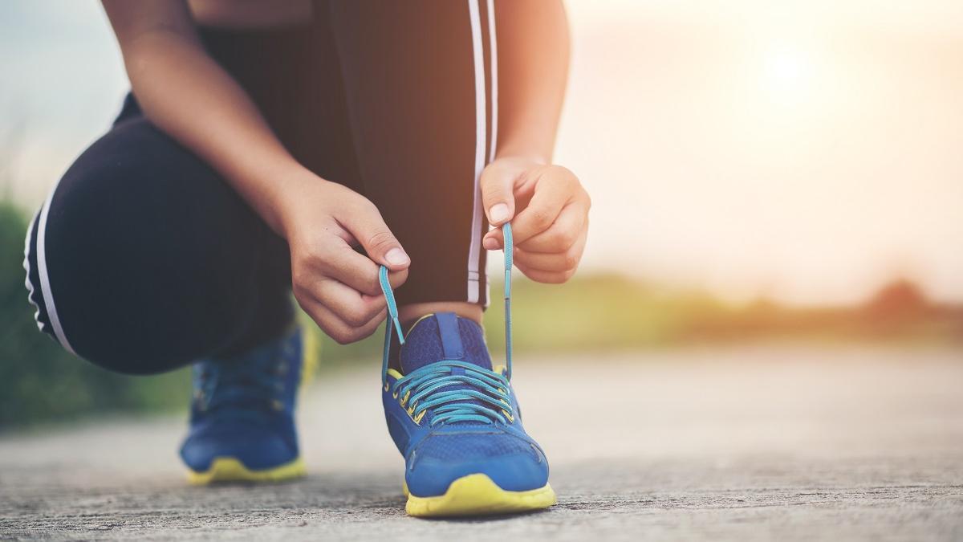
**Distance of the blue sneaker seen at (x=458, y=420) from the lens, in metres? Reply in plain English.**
0.957 m, roughly.

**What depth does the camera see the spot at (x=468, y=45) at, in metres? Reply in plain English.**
Roughly 1.032 m.

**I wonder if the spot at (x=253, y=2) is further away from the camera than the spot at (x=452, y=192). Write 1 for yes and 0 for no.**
1

